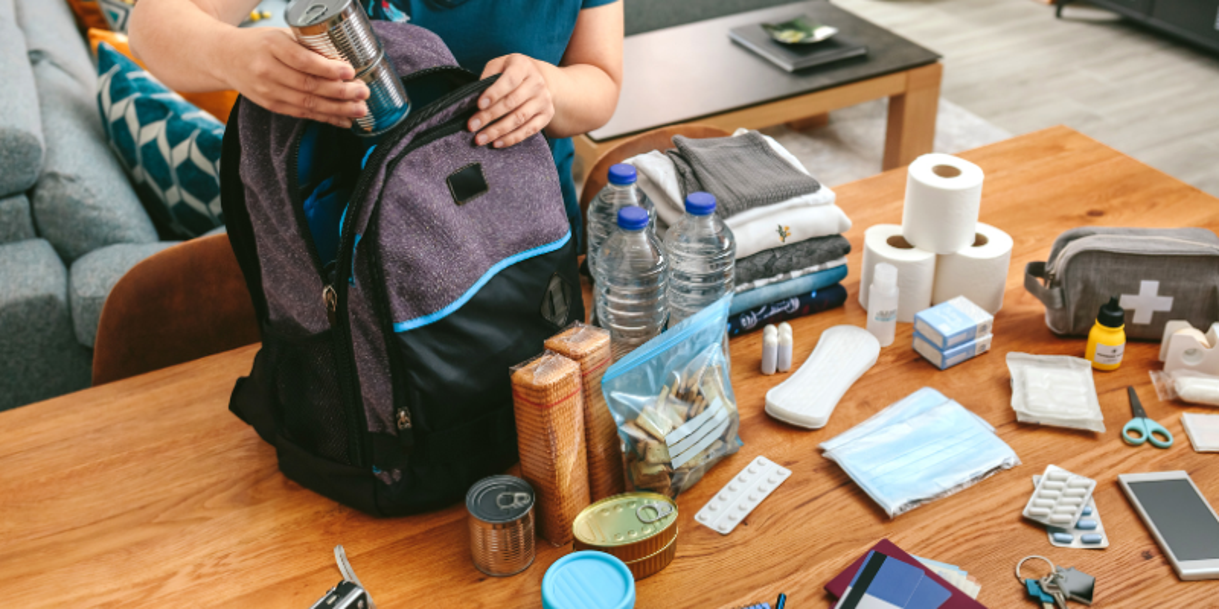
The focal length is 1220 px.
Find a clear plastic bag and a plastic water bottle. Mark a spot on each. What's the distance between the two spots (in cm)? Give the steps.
Clear plastic bag: at (675, 404), depth ≈ 108.8 cm
Plastic water bottle: at (631, 283), depth ≈ 119.1 cm
Difference across the image ≈ 11.6 cm
Depth difference = 119.1 - 108.8 = 10.3 cm
Total distance = √(difference across the image² + depth difference²) = √(11.6² + 10.3²) = 15.5 cm
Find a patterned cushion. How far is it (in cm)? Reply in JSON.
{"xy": [162, 145], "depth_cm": 194.7}
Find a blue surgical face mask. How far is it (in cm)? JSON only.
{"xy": [919, 451], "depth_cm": 113.7}
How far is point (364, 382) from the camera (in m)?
1.043
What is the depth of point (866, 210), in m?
1.504
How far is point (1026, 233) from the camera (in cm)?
144.9
